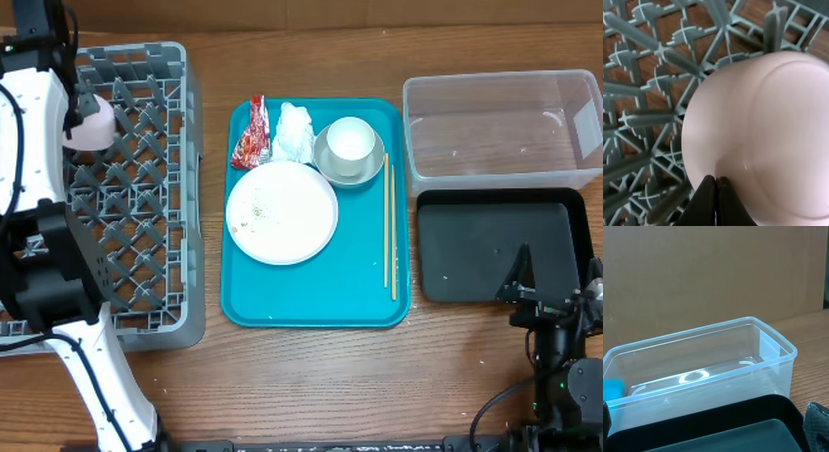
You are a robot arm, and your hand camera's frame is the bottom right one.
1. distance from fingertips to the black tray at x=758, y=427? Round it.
24 centimetres
